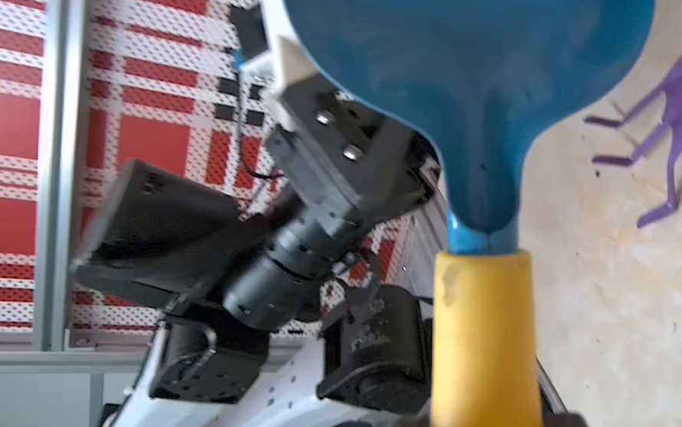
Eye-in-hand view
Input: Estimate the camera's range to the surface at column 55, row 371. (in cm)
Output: 81.5 centimeters
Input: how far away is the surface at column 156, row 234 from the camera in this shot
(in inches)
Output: 11.9 inches
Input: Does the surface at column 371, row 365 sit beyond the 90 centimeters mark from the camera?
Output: no
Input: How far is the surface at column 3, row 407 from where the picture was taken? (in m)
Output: 0.832 meters
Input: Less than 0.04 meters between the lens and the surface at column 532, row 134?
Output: no
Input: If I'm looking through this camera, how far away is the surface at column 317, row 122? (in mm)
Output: 250 millimeters
